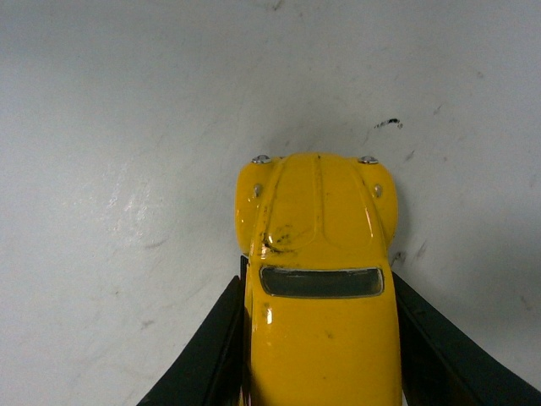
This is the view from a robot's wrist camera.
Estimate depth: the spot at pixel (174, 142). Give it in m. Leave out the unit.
0.116
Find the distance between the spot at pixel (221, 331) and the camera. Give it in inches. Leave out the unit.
2.9
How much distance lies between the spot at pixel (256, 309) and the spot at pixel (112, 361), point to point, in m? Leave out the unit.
0.065
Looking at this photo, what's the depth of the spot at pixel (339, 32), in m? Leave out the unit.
0.121
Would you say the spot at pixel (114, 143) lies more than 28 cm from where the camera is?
no
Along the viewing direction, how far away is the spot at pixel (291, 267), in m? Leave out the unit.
0.083
